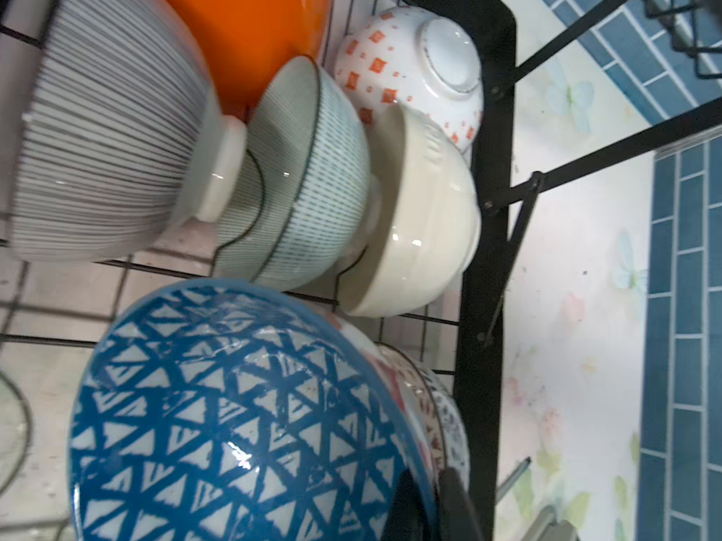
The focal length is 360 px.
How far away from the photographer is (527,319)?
34.4 cm

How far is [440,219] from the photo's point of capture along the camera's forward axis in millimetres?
168

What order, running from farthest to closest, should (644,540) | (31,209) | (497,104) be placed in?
(644,540) > (497,104) > (31,209)

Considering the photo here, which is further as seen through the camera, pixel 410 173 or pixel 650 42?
pixel 650 42

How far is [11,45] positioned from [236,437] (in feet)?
0.723

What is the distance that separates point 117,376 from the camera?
125mm

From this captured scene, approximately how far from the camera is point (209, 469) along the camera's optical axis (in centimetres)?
14.1

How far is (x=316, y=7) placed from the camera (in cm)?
19.8

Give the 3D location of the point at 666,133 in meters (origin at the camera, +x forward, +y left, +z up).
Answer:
(0.154, -0.148, 0.063)

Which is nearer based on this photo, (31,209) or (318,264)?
(31,209)

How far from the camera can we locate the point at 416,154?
0.541 feet

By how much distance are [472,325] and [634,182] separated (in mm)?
410

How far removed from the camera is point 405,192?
161 millimetres

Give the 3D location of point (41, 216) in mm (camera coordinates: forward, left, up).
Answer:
(133, 97, 15)

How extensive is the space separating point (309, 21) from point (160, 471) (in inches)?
7.87

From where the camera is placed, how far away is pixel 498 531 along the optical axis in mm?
296

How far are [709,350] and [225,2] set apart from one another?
1.989 feet

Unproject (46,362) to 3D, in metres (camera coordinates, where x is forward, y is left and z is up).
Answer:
(0.206, 0.149, -0.042)

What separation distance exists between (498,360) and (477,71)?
186 millimetres

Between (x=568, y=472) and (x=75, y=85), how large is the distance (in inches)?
17.42

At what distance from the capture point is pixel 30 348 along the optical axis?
0.671 ft

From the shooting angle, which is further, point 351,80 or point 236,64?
point 351,80

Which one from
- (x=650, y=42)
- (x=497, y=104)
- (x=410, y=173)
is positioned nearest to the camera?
(x=410, y=173)
